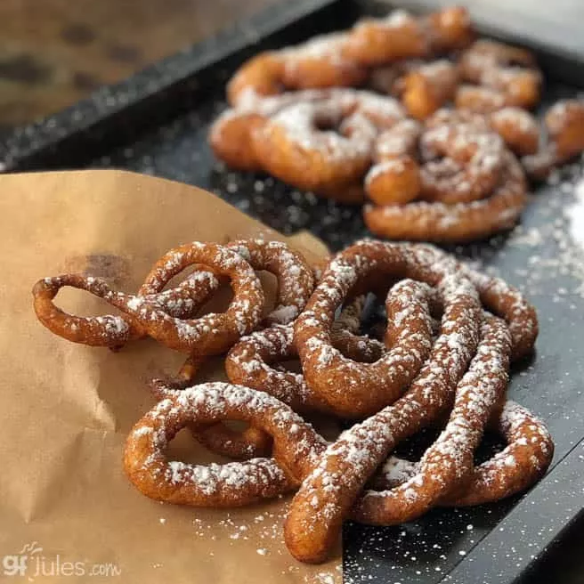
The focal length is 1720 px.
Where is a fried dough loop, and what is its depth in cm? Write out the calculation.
Position in the image: (329, 382)
Opposite edges: (44, 325), (539, 421)
Size in the image = √((539 - 44)² + (421 - 325)²) = 504 px
Real size ≈ 17.0 cm
Depth = focal length · real size / size in the image = 1720 · 17.0 / 504 = 58.0 cm
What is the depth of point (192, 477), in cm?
55.3
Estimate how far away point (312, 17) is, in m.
0.847
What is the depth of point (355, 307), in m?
0.624
